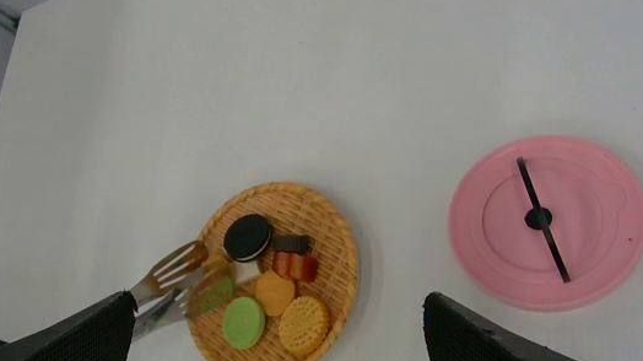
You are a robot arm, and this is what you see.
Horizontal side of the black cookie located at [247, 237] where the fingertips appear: right
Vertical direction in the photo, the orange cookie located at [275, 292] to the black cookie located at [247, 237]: up.
